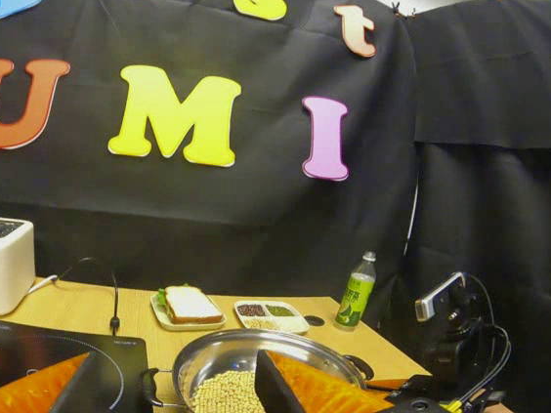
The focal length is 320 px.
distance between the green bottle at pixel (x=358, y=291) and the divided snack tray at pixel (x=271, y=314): 0.198 m
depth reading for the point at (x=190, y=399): 0.290 m
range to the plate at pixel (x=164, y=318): 0.534 m
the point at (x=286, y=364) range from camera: 0.132 m
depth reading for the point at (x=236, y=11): 0.828 m
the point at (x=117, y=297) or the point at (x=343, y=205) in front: The point at (x=117, y=297)
